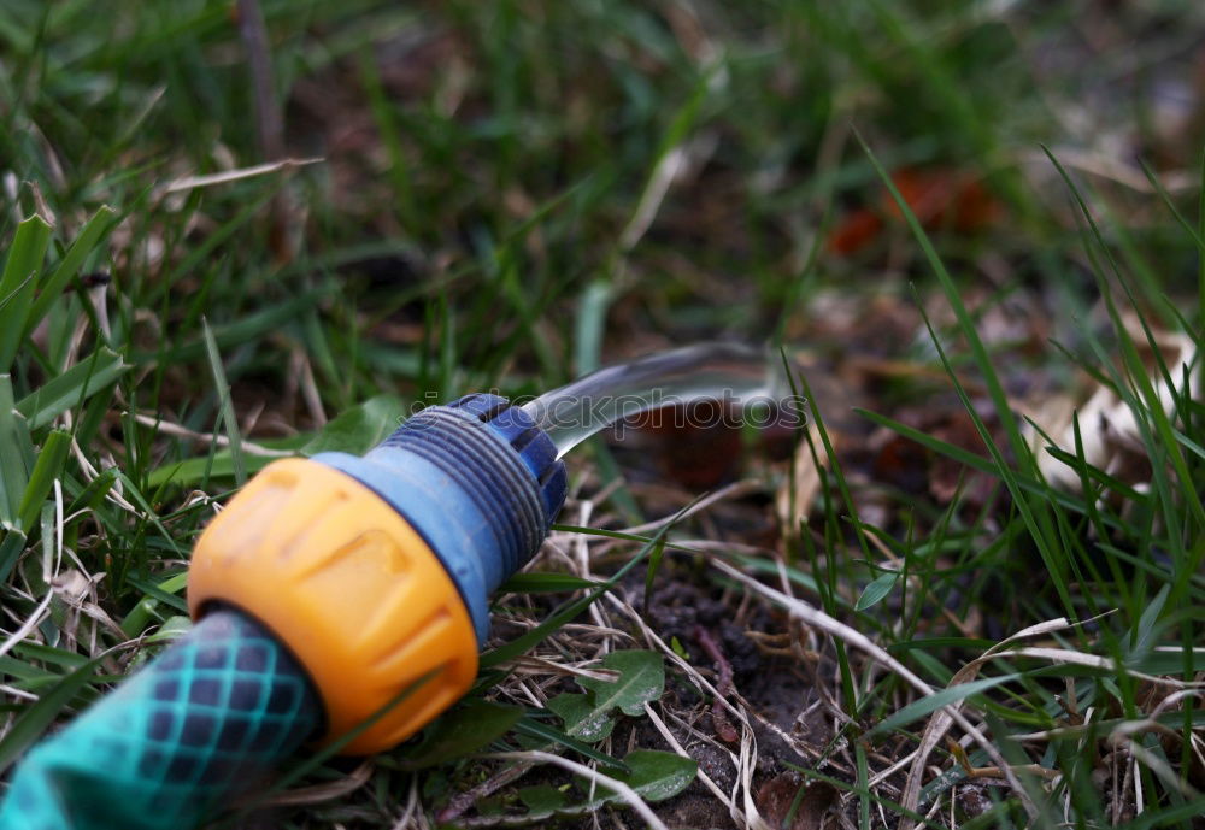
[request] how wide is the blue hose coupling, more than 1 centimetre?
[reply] Yes.
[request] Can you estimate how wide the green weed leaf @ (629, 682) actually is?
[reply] 0.9 centimetres.
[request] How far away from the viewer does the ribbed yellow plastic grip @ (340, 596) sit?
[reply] 17.9 centimetres.
